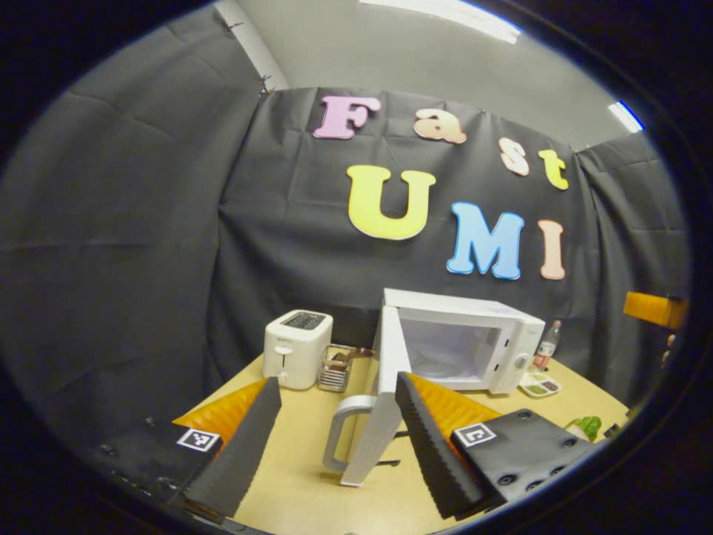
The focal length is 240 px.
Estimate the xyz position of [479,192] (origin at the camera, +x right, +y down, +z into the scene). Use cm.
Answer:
(53.9, -36.8, 88.6)

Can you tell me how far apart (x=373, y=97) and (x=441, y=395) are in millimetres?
1354

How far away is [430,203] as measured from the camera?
88.5 centimetres

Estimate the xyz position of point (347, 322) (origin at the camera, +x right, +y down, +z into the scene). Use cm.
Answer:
(-3.2, 23.6, 87.0)

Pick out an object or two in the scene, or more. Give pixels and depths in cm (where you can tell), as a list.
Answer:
- drink bottle (545, 345)
- small condiment tray (538, 386)
- white toaster (295, 338): 49.1 cm
- wire utensil rack (335, 365)
- white microwave (466, 338): 64.1 cm

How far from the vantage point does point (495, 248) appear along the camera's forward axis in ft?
2.863

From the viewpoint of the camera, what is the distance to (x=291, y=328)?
1.725ft

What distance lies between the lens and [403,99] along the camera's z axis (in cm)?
94.2

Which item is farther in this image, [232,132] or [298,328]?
[232,132]

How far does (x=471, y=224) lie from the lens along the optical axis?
876 millimetres

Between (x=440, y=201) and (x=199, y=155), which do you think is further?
(x=440, y=201)

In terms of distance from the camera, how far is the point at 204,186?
2.324 ft

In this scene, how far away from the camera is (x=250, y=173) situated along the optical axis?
84.6 centimetres

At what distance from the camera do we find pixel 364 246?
2.867 ft

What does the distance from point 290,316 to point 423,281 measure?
0.516 metres

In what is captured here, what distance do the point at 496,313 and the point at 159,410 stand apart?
1.131 metres

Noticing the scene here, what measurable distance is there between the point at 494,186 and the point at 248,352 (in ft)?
4.526
